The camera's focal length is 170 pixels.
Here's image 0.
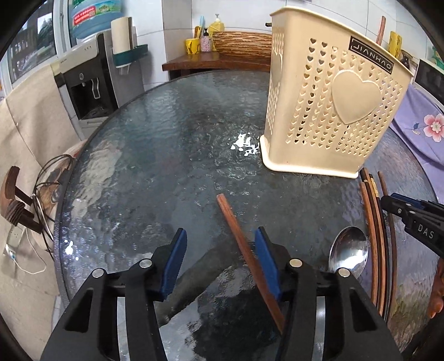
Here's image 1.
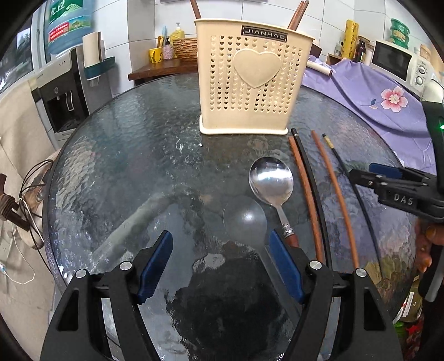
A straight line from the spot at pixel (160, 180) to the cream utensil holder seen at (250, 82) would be 15.2 cm long.
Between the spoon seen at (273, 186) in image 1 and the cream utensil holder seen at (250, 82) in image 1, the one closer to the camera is the spoon.
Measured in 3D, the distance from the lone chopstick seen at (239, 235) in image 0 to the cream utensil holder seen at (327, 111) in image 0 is 12.7 cm.
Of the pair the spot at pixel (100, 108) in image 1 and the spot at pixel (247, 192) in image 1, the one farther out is the spot at pixel (100, 108) in image 1.
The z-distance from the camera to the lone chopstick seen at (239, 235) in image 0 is 13.0 cm.
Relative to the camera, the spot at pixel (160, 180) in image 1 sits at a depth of 17.2 cm.
